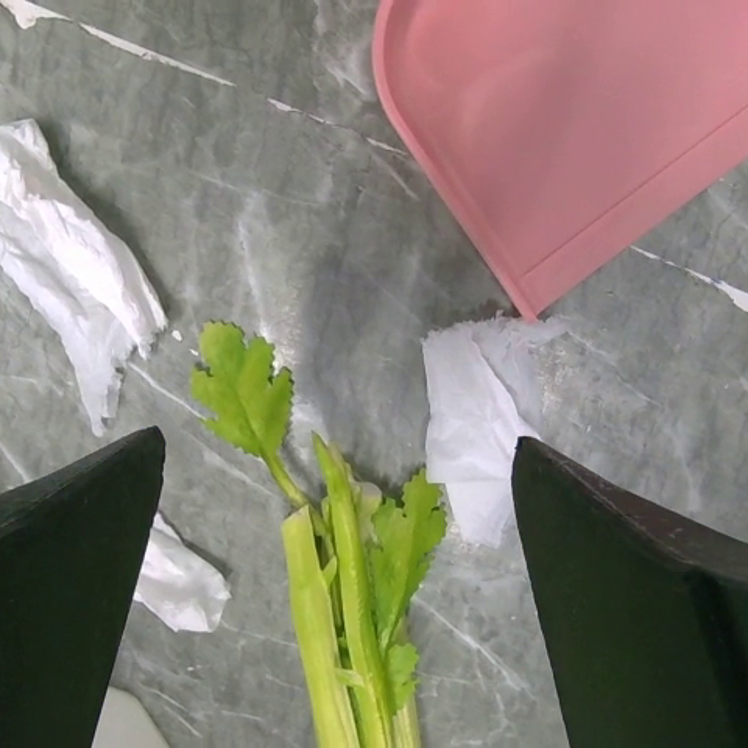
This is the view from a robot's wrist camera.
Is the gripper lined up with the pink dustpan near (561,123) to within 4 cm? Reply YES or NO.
NO.
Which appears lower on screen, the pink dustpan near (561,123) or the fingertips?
The fingertips.
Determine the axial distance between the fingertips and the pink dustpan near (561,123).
5.3 in.
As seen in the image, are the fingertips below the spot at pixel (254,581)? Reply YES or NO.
NO.
